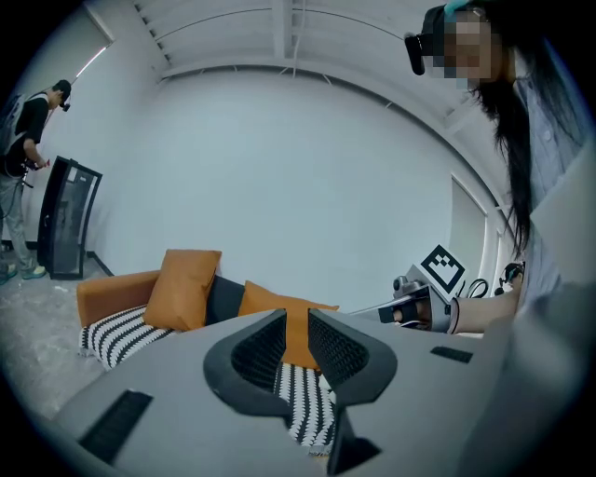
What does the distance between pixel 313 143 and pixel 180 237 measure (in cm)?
122.5

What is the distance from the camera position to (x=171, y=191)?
0.874 meters

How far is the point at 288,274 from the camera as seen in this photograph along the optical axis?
2.963ft

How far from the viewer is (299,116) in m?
0.944

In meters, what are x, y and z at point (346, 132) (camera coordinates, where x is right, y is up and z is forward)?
(0.401, 0.891, 0.950)

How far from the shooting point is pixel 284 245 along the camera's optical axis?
90.8 cm

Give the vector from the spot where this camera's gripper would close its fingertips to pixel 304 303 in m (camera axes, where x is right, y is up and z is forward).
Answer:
(0.026, -0.284, 0.616)

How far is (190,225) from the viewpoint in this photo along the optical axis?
87.5 centimetres

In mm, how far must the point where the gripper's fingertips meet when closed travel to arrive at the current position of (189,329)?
752

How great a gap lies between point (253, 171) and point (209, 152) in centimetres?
44.3

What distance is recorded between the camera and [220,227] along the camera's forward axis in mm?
891

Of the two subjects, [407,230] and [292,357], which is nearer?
[292,357]

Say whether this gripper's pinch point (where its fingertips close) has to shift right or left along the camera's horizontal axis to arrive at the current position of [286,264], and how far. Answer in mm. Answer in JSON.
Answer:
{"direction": "left", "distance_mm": 83}

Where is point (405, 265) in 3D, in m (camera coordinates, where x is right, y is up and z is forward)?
(0.862, -0.191, 0.958)

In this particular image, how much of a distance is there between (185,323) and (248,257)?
1.713 feet

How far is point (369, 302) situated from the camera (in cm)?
93.1

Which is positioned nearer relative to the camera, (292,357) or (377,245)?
(292,357)

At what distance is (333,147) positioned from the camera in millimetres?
943

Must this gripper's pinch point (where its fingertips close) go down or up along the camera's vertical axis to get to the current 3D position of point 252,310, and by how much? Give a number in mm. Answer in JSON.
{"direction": "down", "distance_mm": 306}

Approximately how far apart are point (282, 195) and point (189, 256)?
0.713 metres

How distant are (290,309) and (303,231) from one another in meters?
0.485

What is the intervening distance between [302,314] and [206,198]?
39.08 inches

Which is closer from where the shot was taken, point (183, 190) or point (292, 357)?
point (292, 357)

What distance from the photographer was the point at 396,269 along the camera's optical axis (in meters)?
0.950

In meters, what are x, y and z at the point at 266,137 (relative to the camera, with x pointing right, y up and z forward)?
(-0.240, 0.805, 0.930)
